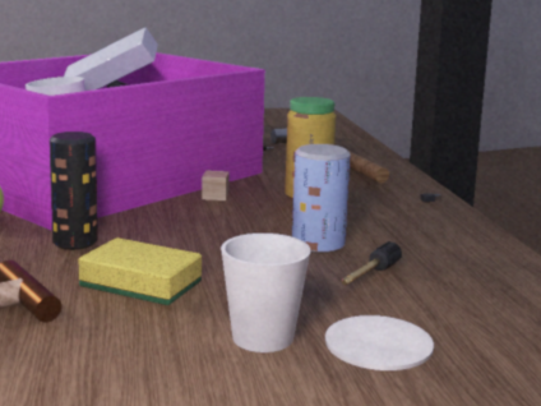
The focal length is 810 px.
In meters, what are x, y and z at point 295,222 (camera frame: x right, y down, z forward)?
(0.030, 0.024, 0.988)

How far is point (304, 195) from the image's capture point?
3.165 ft

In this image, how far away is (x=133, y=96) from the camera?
1.082m

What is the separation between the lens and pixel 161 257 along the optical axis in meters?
0.870

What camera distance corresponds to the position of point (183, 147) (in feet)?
3.851

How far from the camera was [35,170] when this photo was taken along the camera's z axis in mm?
1031

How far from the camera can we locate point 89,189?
95.6 centimetres

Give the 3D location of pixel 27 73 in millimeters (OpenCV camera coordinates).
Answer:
(-386, -206, 1279)

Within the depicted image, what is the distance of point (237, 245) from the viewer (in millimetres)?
770

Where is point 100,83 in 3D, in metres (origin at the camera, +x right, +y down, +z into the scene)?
(-0.269, -0.188, 1.269)

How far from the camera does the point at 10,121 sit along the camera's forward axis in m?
1.046

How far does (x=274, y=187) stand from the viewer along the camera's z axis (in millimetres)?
1247
